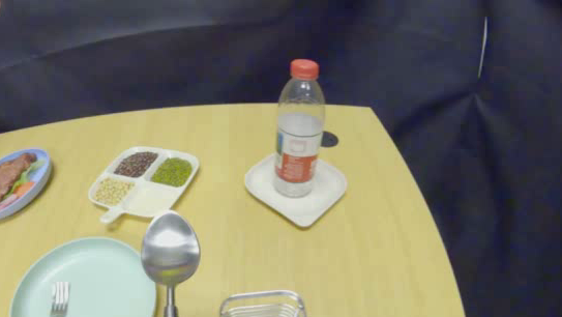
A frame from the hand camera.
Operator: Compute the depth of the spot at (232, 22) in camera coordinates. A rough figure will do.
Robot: 29 inches
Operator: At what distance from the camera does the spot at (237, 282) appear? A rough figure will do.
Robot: 15 inches
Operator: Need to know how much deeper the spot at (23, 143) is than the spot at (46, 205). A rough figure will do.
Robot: 7 inches
